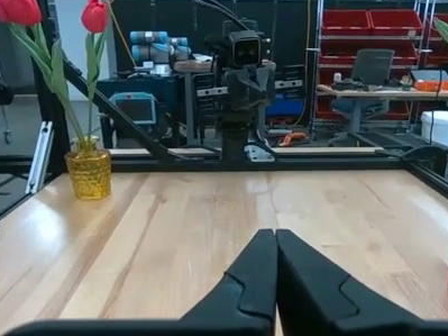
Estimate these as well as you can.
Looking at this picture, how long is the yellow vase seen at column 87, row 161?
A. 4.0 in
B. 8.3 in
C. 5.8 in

A. 4.0 in

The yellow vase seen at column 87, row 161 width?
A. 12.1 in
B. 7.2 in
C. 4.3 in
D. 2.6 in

D. 2.6 in

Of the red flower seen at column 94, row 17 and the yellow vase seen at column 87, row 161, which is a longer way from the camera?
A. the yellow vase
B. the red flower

A. the yellow vase

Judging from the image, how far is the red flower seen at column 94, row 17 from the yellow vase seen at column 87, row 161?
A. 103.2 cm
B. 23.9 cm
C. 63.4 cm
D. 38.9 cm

B. 23.9 cm

